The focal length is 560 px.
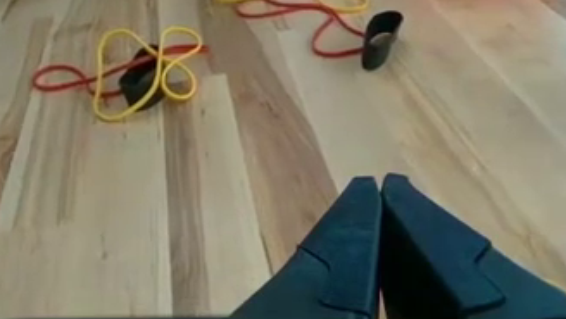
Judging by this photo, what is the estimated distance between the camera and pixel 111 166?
1.085 feet

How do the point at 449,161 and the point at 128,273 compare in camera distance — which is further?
the point at 449,161

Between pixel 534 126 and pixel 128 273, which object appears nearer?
pixel 128 273

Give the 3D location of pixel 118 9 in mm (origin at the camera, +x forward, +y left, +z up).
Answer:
(485, 141, 130)

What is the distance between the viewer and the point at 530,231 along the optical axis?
0.267 meters

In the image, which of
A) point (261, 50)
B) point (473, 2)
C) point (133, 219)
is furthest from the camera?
point (473, 2)

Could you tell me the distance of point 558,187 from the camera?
0.938ft

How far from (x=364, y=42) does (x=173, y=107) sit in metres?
0.138

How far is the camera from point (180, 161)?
0.329 metres

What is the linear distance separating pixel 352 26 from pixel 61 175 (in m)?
0.235

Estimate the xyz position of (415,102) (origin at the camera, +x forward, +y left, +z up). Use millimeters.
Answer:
(351, -85, 37)

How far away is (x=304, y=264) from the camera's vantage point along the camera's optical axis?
0.070 m

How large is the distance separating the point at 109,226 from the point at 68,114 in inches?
4.41

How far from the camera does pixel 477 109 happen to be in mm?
340

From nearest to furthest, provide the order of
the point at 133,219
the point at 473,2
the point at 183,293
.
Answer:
1. the point at 183,293
2. the point at 133,219
3. the point at 473,2

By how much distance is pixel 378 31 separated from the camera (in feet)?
1.302

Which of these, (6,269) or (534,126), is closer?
(6,269)

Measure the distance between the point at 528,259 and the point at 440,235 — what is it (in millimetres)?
204

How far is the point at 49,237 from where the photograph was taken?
0.294 m

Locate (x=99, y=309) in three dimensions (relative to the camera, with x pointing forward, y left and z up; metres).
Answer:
(0.259, 0.079, -0.065)

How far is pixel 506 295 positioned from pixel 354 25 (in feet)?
1.288

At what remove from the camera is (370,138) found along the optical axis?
0.329 metres

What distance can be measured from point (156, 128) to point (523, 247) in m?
0.221
